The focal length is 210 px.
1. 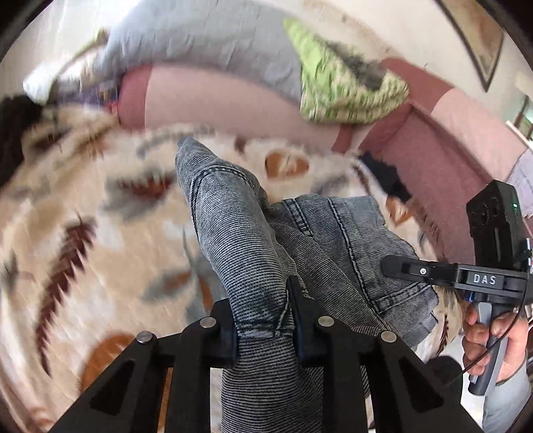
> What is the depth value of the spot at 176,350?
The camera is 6.2 centimetres from the spot at 176,350.
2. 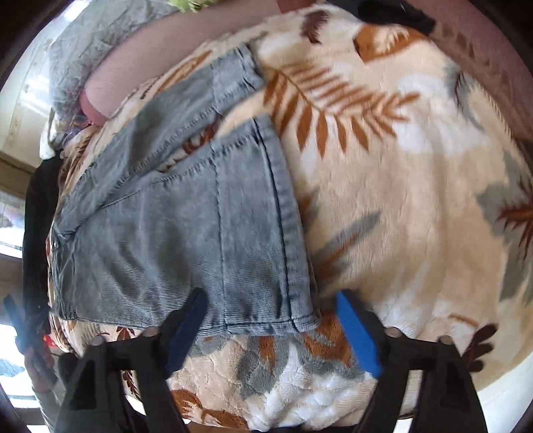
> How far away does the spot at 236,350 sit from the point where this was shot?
About 13.5 centimetres.
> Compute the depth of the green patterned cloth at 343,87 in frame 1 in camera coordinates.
Looks like 45.9 centimetres.
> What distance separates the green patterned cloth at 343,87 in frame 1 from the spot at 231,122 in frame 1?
It's about 32.7 centimetres.
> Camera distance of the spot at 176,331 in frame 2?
Close to 7.4 centimetres.
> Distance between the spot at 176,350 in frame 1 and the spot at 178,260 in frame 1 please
Close to 20.3 centimetres.
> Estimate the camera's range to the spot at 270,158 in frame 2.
The spot at 270,158 in frame 2 sits about 15.2 centimetres away.
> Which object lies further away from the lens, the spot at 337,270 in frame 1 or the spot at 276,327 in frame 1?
The spot at 337,270 in frame 1, I'd say.
